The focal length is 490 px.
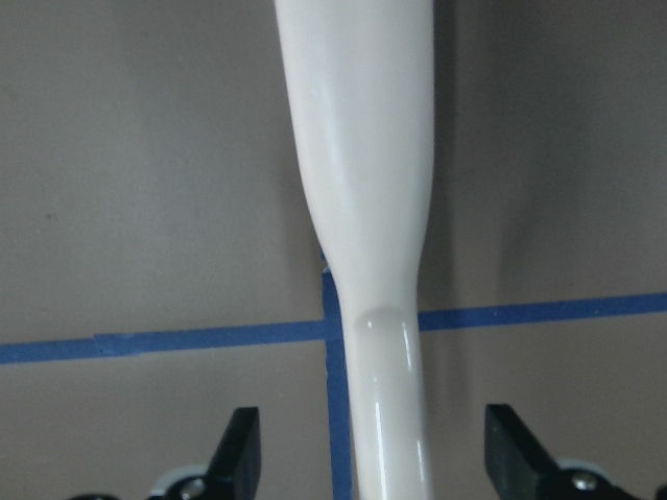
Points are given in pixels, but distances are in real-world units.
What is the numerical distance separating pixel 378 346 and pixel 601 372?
5.70 inches

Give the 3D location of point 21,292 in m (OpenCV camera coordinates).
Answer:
(-0.125, 0.017, 0.195)

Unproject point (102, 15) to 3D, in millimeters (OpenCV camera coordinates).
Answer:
(-76, -78, 160)

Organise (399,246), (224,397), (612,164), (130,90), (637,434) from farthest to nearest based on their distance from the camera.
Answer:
(637,434) > (224,397) > (612,164) > (130,90) > (399,246)

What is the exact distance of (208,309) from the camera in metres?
0.20

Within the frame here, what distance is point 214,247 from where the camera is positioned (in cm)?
19.3

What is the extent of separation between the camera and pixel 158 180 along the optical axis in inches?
7.16

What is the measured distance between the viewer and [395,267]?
0.14 m

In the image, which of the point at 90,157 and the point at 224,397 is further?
the point at 224,397

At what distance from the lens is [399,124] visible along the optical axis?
129mm

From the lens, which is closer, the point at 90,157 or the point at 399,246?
the point at 399,246

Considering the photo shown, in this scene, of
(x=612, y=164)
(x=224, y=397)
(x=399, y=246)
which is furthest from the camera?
(x=224, y=397)

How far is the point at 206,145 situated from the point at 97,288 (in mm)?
75

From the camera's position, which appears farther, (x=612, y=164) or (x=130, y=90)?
(x=612, y=164)

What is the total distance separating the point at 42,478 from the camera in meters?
0.23

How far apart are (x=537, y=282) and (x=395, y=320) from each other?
9.5 centimetres

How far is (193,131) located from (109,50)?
0.04 metres

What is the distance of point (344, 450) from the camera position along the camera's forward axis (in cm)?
23.4

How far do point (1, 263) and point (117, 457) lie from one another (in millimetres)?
104

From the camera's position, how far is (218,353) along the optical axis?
211 mm

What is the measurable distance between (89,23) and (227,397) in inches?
6.17

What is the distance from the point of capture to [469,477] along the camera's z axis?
247mm

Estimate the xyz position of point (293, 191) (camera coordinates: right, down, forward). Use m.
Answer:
(-0.015, -0.022, 0.186)
